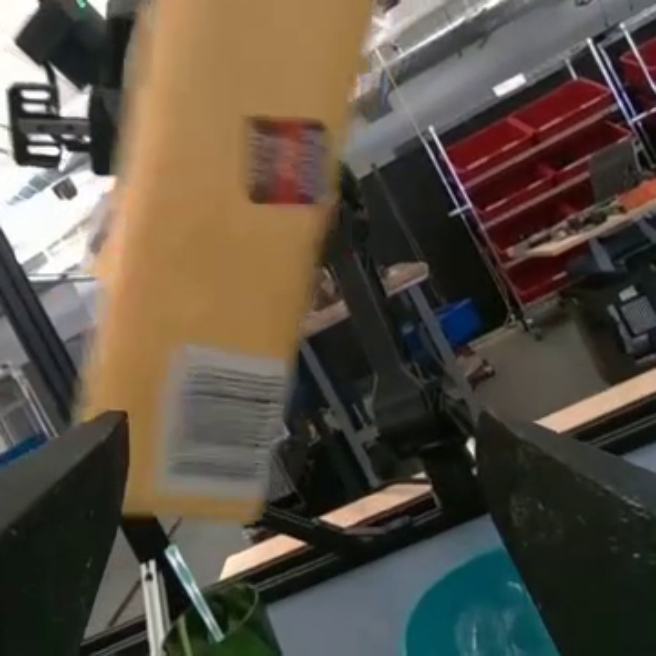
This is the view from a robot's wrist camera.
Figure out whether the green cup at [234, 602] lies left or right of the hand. From what I can see, left.
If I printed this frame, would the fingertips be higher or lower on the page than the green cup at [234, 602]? The fingertips are higher in the frame.
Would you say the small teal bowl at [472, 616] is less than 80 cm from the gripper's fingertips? Yep.
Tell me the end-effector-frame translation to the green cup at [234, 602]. Shift 1.9 cm to the left, 32.7 cm down and 28.1 cm forward.
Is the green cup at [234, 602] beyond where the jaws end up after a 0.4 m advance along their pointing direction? Nope.
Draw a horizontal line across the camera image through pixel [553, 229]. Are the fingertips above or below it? In the camera image, the fingertips are below pixel [553, 229].
